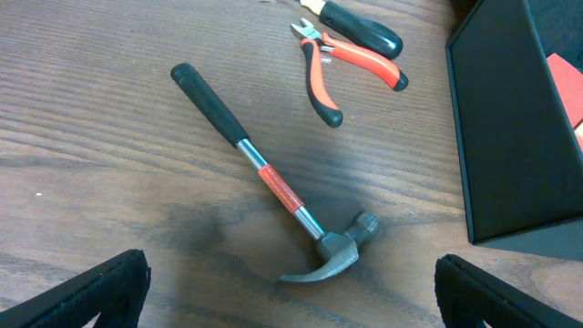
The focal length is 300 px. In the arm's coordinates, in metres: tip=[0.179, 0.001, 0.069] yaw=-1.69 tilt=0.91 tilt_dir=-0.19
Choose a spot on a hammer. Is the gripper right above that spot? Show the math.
Hammer: at (337, 245)
Going straight down, the gripper lands at: (278, 285)
Gap right in the picture ≈ 0.032 m
Gap up in the picture ≈ 0.021 m
Picture right, in the arm's axes = (cos(yaw), sin(yaw)) = (cos(-1.69), sin(-1.69)) = (-0.119, -0.993)
Picture up, in the arm's axes = (-sin(yaw), cos(yaw)) = (0.993, -0.119)
Move = gap right × picture right + gap up × picture up = 0.032 × (-0.119, -0.993) + 0.021 × (0.993, -0.119) = (0.017, -0.034) m
New position = tip + move = (0.179, 0.001) + (0.017, -0.034) = (0.196, -0.033) m
Length of the move = √(0.017² + (-0.034)²) = 0.038 m
Lined up (within 0.02 m)? 0.038 ≥ 0.02, so no
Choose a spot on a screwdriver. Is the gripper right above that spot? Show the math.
Screwdriver: at (365, 32)
Going straight down, the gripper lands at: (278, 285)
Gap right in the picture ≈ 0.064 m
Gap up in the picture ≈ 0.194 m
Picture right, in the arm's axes = (cos(yaw), sin(yaw)) = (cos(-1.69), sin(-1.69)) = (-0.119, -0.993)
Picture up, in the arm's axes = (-sin(yaw), cos(yaw)) = (0.993, -0.119)
Move = gap right × picture right + gap up × picture up = 0.064 × (-0.119, -0.993) + 0.194 × (0.993, -0.119) = (0.185, -0.087) m
New position = tip + move = (0.179, 0.001) + (0.185, -0.087) = (0.364, -0.086) m
Length of the move = √(0.185² + (-0.087)²) = 0.204 m
Lined up (within 0.02 m)? 0.204 ≥ 0.02, so no
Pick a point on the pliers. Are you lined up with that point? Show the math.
Pliers: at (319, 41)
Going straight down, the gripper lands at: (278, 285)
Gap right in the picture ≈ 0.026 m
Gap up in the picture ≈ 0.185 m
Picture right, in the arm's axes = (cos(yaw), sin(yaw)) = (cos(-1.69), sin(-1.69)) = (-0.119, -0.993)
Picture up, in the arm's axes = (-sin(yaw), cos(yaw)) = (0.993, -0.119)
Move = gap right × picture right + gap up × picture up = 0.026 × (-0.119, -0.993) + 0.185 × (0.993, -0.119) = (0.181, -0.048) m
New position = tip + move = (0.179, 0.001) + (0.181, -0.048) = (0.360, -0.047) m
Length of the move = √(0.181² + (-0.048)²) = 0.187 m
Lined up (within 0.02 m)? 0.187 ≥ 0.02, so no
